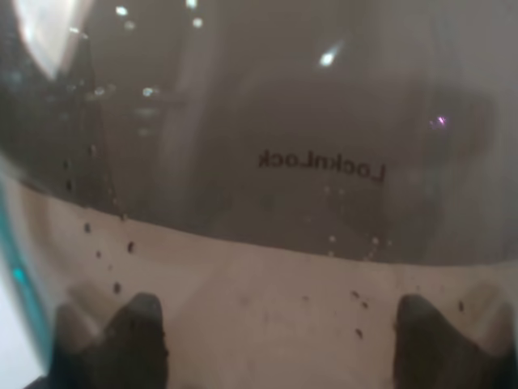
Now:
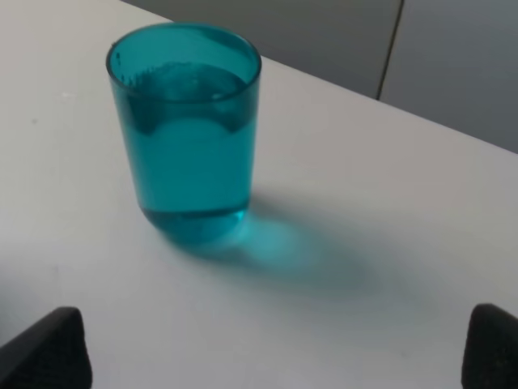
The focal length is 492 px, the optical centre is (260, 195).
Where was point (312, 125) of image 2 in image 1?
out of view
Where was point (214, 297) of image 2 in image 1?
out of view
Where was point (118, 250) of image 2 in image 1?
out of view
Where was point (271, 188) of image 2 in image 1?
out of view
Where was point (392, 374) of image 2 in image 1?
out of view
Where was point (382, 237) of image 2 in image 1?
out of view
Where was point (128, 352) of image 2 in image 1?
out of view
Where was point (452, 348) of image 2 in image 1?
out of view
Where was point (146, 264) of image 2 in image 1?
out of view
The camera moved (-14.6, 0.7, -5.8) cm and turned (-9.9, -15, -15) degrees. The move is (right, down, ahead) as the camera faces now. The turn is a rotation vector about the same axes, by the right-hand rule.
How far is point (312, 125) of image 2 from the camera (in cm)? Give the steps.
Same point in image 1: out of view, so can't triangulate
Estimated depth ~ 37.4 cm
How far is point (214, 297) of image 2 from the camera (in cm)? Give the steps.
Same point in image 1: out of view, so can't triangulate
Estimated depth ~ 26.8 cm
